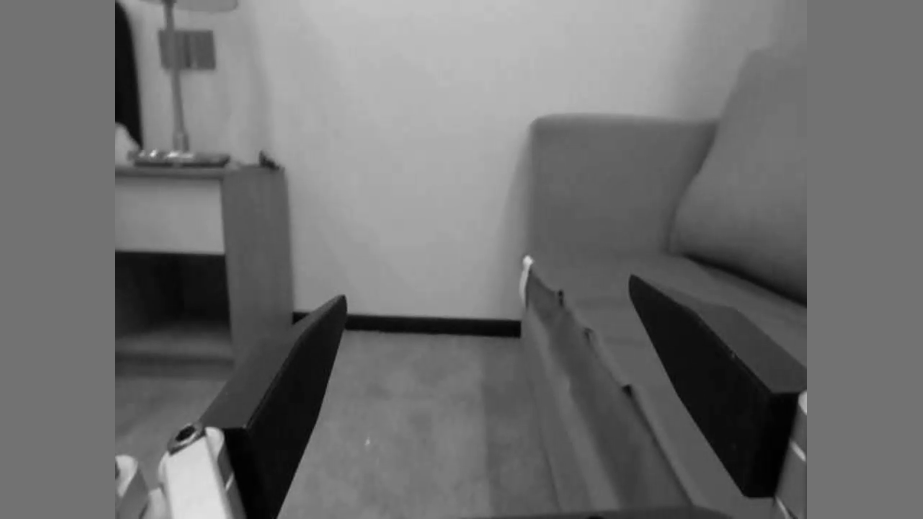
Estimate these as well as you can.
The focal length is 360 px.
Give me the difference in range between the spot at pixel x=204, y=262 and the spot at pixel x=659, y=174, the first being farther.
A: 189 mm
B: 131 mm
A: 189 mm

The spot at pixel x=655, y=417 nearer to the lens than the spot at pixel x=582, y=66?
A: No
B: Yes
B: Yes

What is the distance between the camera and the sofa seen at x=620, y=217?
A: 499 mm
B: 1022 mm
B: 1022 mm

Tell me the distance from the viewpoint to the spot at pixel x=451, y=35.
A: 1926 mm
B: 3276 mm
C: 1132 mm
C: 1132 mm

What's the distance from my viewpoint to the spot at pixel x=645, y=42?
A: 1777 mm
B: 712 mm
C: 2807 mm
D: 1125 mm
D: 1125 mm

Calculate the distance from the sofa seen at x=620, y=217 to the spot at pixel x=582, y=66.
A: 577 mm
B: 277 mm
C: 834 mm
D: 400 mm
D: 400 mm

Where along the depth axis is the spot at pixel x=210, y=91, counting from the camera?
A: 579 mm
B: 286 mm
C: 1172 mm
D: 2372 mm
C: 1172 mm

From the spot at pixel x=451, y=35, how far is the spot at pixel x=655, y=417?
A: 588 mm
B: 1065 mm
B: 1065 mm

